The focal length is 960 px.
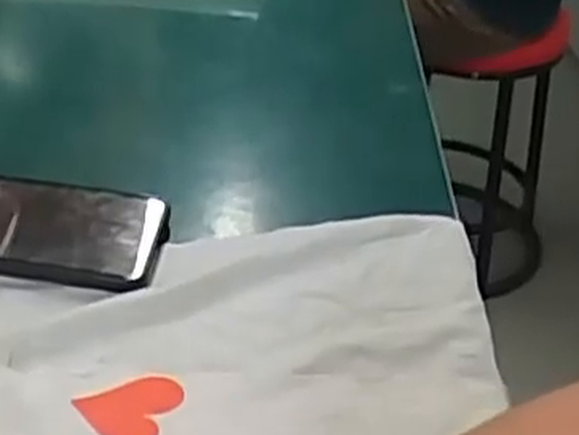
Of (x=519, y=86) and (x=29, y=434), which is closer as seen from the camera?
(x=29, y=434)

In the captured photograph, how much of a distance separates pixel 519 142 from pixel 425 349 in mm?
1321

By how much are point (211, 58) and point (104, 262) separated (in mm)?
306

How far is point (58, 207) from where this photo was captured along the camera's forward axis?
0.52 meters

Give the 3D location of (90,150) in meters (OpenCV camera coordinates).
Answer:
(-0.132, -0.044, 0.627)

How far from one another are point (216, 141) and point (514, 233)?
4.055ft

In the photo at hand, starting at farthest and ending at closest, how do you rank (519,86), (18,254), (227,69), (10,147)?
(519,86) > (227,69) > (10,147) > (18,254)

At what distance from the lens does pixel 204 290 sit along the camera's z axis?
18.79 inches

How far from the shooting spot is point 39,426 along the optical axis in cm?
40.3

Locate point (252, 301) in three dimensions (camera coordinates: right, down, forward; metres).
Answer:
(-0.018, 0.042, 0.477)

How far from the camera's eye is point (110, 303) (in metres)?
0.47

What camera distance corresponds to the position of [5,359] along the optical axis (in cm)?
43.4

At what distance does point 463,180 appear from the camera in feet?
6.29

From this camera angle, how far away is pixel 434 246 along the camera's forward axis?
1.724 ft

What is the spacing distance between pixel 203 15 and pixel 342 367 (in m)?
0.47

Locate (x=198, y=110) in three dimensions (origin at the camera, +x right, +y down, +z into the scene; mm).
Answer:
(-64, -75, 672)

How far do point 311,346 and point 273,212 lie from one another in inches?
4.93

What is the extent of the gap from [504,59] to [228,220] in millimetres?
1088

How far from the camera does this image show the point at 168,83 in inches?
27.62

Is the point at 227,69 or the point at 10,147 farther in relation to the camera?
the point at 227,69

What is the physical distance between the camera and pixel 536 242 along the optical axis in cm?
181.8

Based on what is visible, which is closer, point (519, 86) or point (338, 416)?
point (338, 416)

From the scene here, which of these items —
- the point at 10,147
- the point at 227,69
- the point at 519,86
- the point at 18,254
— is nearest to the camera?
the point at 18,254
